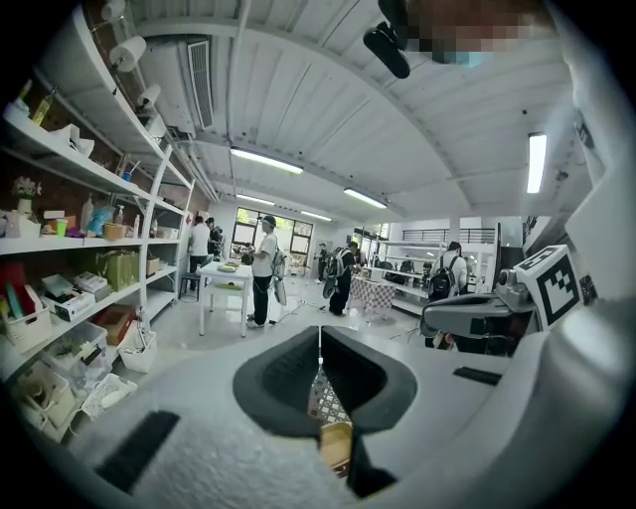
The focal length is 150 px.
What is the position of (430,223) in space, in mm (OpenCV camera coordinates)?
(4197, -1119, 4763)

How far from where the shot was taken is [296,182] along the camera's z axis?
144.63 inches

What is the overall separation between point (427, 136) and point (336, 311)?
10.777 ft

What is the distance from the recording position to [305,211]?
15.487 feet

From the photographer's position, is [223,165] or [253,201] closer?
[223,165]

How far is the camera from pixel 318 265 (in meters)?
4.740

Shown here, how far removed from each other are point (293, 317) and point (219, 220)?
169.14 inches

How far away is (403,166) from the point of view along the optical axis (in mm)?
2205

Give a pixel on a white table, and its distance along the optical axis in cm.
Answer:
[222,276], 148.3 cm

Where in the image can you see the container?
[336,447]

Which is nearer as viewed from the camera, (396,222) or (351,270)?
(351,270)

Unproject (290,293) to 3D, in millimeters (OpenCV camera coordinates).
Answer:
(-690, 1033, 3714)

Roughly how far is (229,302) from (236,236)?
9.258ft

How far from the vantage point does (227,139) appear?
2.011 m

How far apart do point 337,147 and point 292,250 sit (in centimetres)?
323.8

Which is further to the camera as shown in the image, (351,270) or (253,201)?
(253,201)

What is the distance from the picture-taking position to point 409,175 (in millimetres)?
2403

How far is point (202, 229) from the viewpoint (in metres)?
2.634

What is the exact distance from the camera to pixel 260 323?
1.930m
